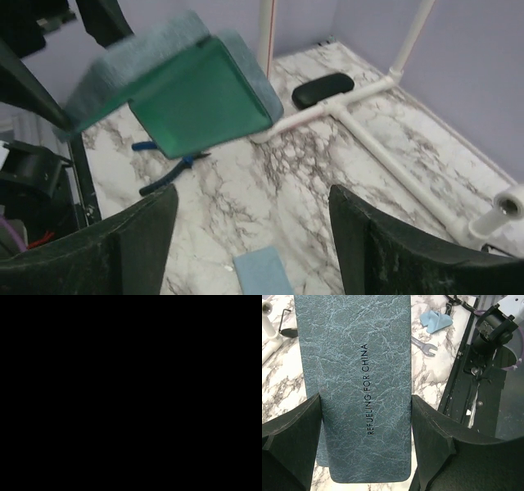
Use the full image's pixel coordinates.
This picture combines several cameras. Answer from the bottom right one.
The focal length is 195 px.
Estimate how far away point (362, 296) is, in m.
0.12
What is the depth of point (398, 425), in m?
0.14
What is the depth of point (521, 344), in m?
0.61
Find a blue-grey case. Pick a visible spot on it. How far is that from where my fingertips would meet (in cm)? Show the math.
Where the fingertips would meet: at (367, 399), depth ~ 14.9 cm
Blue-grey case: at (359, 352), depth ~ 13.0 cm
Ahead = object depth - fingertip depth = 13.0 - 14.9 = -1.9 cm
Right of the fingertips ~ -0.4 cm
Down from the fingertips ~ -3.3 cm
Straight-line distance = sqrt(ahead**2 + right**2 + down**2) = sqrt((-1.9)**2 + (-0.4)**2 + (-3.3)**2) = 3.8 cm
